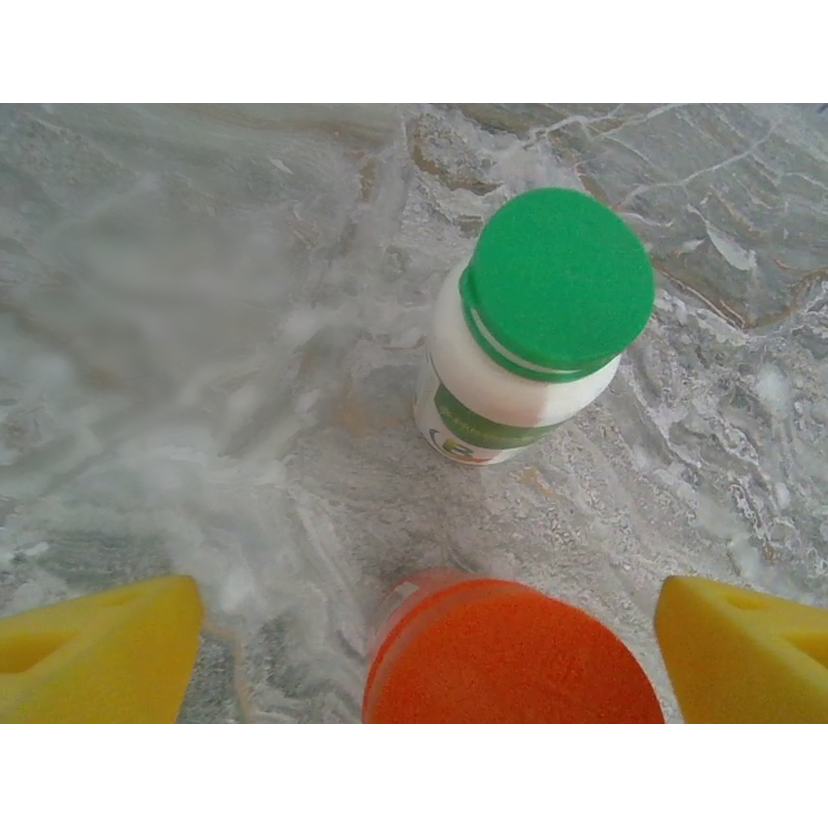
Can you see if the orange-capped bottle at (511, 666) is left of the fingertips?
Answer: No
